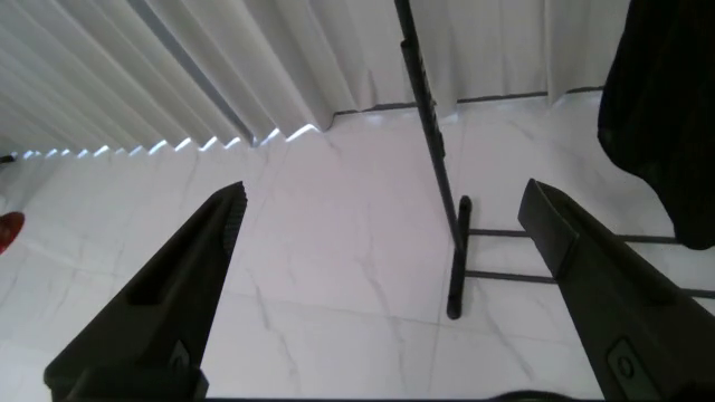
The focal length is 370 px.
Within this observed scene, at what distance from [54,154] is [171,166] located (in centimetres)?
121.2

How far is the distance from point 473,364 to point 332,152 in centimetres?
99.2

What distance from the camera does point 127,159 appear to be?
2.10 meters

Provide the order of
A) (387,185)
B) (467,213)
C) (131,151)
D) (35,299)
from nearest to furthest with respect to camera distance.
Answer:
(467,213) < (387,185) < (35,299) < (131,151)

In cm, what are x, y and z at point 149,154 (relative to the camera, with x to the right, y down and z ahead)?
(-117.6, -27.8, 205.0)

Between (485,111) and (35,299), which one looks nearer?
(485,111)

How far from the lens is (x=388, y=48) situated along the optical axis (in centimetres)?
137.0

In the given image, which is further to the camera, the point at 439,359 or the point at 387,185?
the point at 387,185

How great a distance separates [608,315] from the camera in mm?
153

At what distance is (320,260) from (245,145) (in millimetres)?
831

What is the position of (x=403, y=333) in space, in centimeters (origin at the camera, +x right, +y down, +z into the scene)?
(14.0, 37.9, 105.7)

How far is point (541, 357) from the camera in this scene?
2.989ft

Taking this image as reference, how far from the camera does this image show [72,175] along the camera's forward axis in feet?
7.24

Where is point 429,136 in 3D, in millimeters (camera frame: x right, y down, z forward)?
(144, -130, 710)

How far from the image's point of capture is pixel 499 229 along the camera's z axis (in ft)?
3.74

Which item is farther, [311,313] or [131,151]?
[131,151]

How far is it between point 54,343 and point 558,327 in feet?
6.18

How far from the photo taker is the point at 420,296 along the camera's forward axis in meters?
1.10

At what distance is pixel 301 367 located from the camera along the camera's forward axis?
1.10 meters

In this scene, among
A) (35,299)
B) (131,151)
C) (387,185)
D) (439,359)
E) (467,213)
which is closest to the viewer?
(439,359)

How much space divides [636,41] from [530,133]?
747mm

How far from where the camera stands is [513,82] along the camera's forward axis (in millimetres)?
1374

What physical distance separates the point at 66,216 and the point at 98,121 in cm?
55.9
